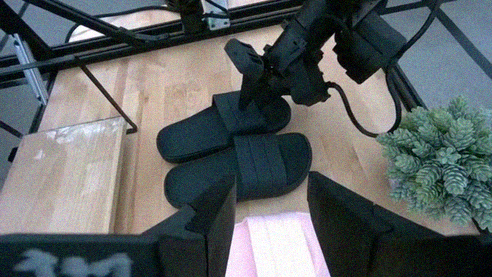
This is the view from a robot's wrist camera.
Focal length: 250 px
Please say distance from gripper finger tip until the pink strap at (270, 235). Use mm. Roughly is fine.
227 mm
